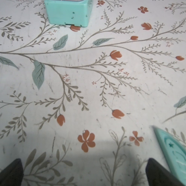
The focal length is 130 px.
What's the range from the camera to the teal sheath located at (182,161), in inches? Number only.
4.2
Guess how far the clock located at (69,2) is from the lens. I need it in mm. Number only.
159
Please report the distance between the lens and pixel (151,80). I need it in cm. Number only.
14.9
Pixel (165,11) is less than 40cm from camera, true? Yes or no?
Yes.
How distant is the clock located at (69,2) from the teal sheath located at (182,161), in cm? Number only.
19.8
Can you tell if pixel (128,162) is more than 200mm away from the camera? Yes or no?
No.
